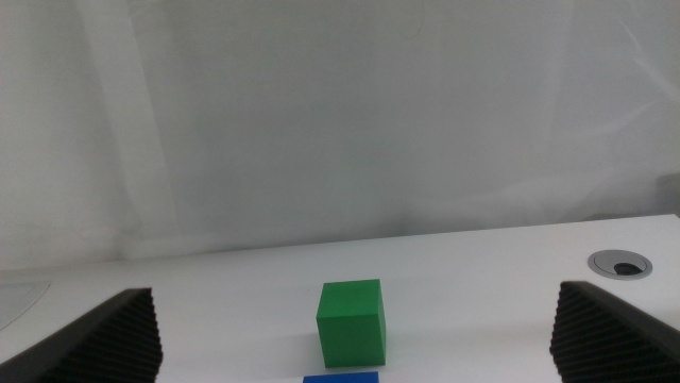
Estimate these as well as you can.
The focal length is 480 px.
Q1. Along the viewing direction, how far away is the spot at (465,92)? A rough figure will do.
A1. The spot at (465,92) sits about 22 inches away.

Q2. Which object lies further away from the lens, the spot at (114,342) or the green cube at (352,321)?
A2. I think the green cube at (352,321).

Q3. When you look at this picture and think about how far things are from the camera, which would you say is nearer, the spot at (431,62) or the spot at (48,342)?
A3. The closer one is the spot at (48,342).

